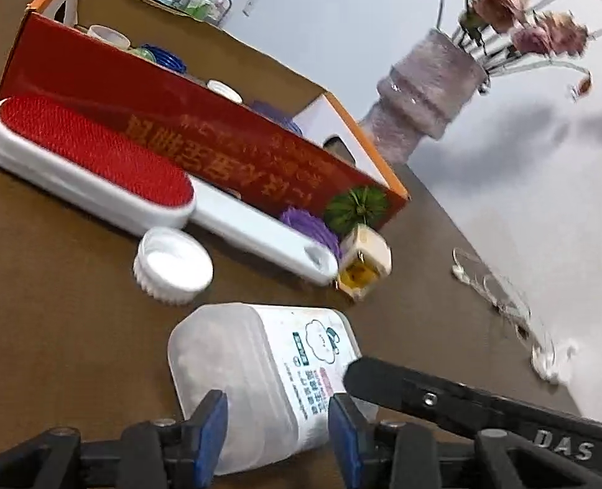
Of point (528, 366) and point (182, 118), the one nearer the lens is point (182, 118).
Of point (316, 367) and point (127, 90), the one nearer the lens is point (316, 367).
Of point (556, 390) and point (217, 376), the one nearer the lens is point (217, 376).
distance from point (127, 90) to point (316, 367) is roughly 20.2 centimeters
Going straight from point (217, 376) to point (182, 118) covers 18.9 centimeters.
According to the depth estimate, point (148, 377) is 18.6 centimeters from the camera.
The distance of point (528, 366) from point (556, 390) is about 7.8 centimeters.
